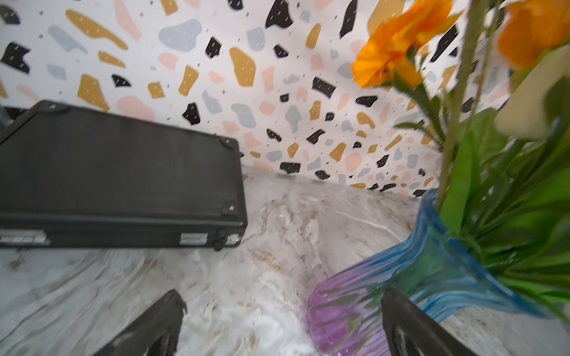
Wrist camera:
Scanning the photo from its right edge to its left, does the centre come before or after the orange carnation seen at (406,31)? -> after
Hit the orange carnation sideways toward the nearest side edge of the frame. Which way is that, right or left? -> right
Laying a cloth over one half of the frame, right or left, which half leaves the black case seen at (107,181) uncovered? -> right
Hit the black case seen at (107,181) sideways toward the nearest side edge of the frame. Which way is that, right or left? -> left
